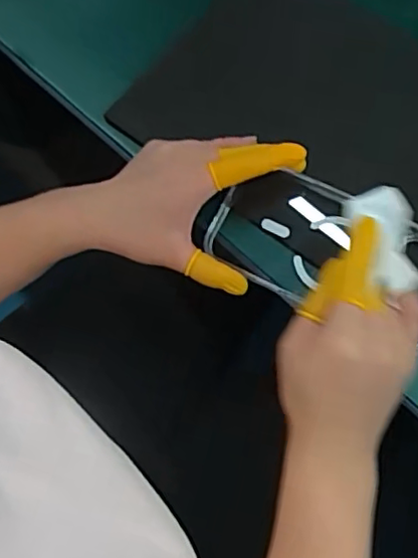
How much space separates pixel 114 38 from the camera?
652 millimetres

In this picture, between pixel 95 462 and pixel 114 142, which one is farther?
pixel 114 142

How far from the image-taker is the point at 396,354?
0.329m

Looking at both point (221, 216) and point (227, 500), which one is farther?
point (227, 500)

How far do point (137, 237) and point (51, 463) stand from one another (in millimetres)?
148

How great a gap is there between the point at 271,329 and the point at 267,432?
9.5cm

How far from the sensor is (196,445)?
575 mm

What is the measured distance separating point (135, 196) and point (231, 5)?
0.929 feet

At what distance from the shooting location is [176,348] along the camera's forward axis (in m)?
0.581

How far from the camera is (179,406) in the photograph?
1.908 feet

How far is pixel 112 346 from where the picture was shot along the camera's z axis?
585 millimetres

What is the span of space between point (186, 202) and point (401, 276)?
14.2cm

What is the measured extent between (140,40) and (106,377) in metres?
0.344

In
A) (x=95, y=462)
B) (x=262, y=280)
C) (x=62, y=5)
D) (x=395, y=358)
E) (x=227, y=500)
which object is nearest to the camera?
(x=395, y=358)

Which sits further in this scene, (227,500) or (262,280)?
(227,500)

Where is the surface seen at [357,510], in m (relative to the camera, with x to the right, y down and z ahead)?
(0.084, 0.130, 0.344)

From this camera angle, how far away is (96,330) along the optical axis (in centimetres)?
58.3

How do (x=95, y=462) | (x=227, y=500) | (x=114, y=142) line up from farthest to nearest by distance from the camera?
(x=227, y=500)
(x=114, y=142)
(x=95, y=462)

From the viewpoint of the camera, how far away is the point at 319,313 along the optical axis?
352 millimetres

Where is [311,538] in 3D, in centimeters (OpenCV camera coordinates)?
(5.8, 14.6, 34.6)

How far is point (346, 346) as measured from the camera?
0.328 m

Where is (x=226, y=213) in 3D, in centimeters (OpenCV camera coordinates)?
(1.3, -4.5, 43.8)

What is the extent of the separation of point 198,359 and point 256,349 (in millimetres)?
55
